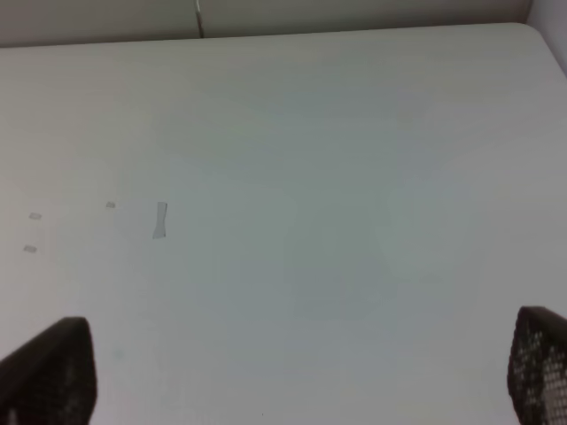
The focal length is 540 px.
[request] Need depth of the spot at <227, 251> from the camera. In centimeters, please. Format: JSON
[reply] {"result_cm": 45.8}
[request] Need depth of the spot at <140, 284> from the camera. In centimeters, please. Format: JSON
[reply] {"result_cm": 44.0}
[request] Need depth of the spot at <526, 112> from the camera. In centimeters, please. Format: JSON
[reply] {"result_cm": 56.1}
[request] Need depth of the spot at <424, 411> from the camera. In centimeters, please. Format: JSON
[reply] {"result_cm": 36.8}
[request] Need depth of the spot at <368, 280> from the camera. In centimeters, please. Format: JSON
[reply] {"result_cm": 43.7}
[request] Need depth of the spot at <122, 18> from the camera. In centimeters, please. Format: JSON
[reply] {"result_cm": 68.1}
